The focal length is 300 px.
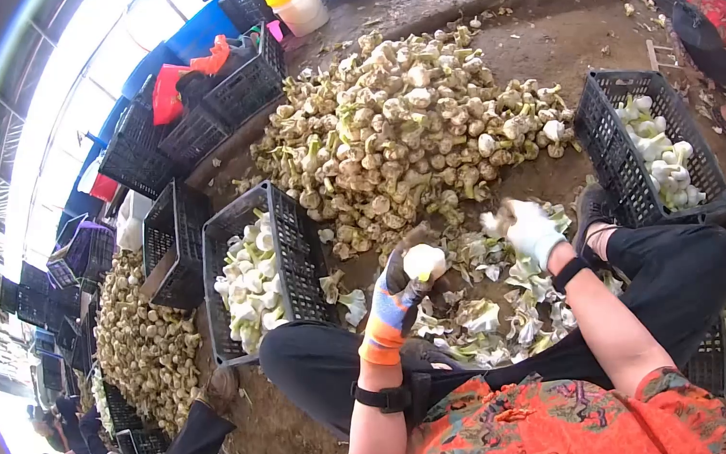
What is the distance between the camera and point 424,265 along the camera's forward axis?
0.347 meters

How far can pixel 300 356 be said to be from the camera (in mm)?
421

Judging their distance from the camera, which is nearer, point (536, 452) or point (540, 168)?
point (536, 452)

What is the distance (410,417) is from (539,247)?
30.9cm

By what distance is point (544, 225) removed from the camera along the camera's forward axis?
378 mm

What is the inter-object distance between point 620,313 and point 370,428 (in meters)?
0.362

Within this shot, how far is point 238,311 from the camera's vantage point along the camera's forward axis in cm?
67.9

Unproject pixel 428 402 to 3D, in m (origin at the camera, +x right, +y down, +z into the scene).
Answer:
(0.088, 0.256, 0.372)

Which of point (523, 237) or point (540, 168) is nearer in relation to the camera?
point (523, 237)

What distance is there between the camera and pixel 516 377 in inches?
13.74

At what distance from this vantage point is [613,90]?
1.797ft

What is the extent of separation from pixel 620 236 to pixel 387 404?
52.3 centimetres

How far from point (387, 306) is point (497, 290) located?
439 mm

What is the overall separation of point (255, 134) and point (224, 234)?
1.601 ft

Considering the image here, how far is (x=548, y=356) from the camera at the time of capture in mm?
364

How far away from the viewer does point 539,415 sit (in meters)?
0.212

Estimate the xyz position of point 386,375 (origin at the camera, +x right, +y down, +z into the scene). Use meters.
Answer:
(0.025, 0.192, 0.350)

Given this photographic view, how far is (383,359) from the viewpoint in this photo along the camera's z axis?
352 millimetres

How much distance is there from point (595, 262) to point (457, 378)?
16.00 inches

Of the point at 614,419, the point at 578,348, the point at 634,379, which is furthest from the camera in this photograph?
the point at 578,348

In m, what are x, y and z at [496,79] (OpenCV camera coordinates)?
(0.429, -0.514, 0.844)

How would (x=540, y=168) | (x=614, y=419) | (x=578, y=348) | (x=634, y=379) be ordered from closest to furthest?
1. (x=614, y=419)
2. (x=634, y=379)
3. (x=578, y=348)
4. (x=540, y=168)

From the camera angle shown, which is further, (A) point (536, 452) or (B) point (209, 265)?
(B) point (209, 265)
